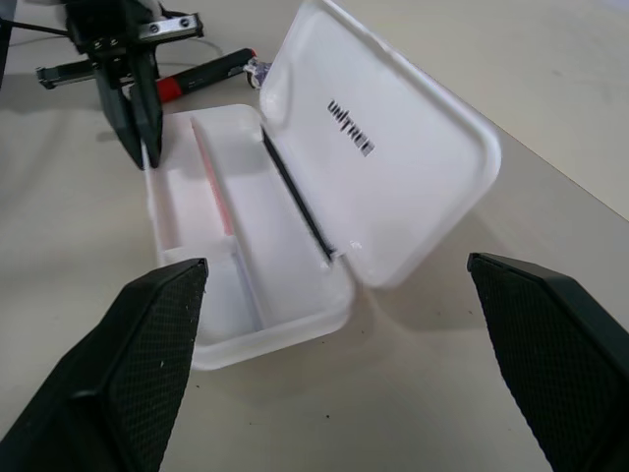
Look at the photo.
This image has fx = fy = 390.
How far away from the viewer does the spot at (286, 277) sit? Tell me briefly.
The z-distance from the camera to the spot at (286, 277) is 213 millimetres.
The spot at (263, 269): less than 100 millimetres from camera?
no
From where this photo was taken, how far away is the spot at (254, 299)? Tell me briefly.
Looking through the camera, the spot at (254, 299) is about 205 millimetres away.
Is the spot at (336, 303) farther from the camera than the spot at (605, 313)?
yes
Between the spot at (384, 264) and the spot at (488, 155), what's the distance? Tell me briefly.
The distance separating the spot at (384, 264) and the spot at (488, 155) is roughly 67 millimetres.
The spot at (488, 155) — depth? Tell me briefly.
Seen from the camera, the spot at (488, 155) lies at a depth of 148 millimetres.
